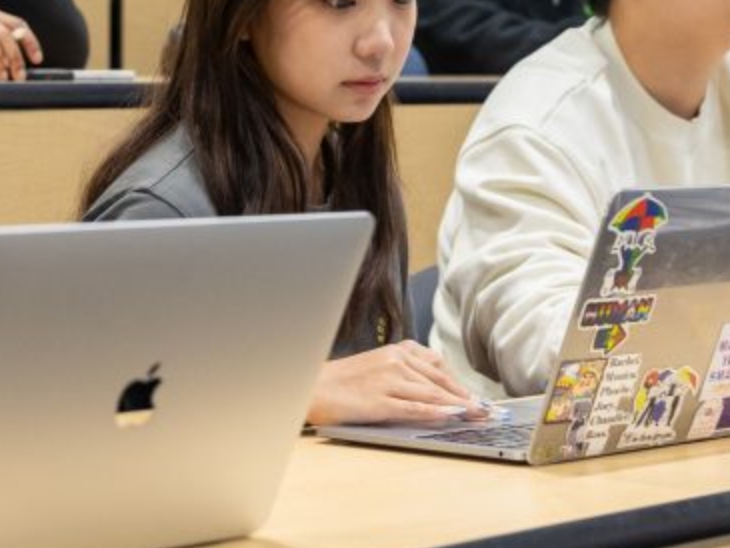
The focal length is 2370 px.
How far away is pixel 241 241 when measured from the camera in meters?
1.26

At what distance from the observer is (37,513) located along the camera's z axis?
1.24 meters

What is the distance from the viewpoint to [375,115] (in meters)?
2.16

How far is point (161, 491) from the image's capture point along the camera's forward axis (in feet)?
4.29

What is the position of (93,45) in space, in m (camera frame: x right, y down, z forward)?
(-0.49, -0.41, 4.27)

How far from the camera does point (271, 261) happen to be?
128 cm

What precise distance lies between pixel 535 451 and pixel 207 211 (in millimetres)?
474

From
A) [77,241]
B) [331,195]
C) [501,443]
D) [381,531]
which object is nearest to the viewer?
[77,241]

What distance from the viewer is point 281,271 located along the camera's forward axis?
4.25 ft

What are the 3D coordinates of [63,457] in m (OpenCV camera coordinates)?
(-0.16, 0.09, 1.23)

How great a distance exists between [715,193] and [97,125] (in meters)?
1.48

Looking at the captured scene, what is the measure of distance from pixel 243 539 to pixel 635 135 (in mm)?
1115

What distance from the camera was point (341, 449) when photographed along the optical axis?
174 cm

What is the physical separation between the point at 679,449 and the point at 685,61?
0.78 meters

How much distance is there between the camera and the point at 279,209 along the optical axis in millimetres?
2047

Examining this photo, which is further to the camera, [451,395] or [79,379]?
[451,395]

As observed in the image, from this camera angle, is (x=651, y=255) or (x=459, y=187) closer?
(x=651, y=255)

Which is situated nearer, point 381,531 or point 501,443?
point 381,531

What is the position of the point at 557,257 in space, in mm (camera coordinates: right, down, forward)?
(176, -16, 2192)

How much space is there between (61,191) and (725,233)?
1.44m

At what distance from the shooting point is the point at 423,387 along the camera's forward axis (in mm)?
1806

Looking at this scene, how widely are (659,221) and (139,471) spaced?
45 centimetres

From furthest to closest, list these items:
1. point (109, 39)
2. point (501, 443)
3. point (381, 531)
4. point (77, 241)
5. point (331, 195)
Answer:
point (109, 39), point (331, 195), point (501, 443), point (381, 531), point (77, 241)
